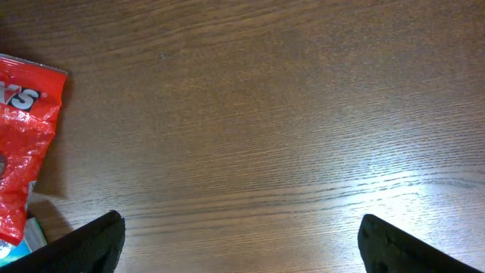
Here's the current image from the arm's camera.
The gap from the gripper tips to the red snack packet at (31, 80) is around 22cm.
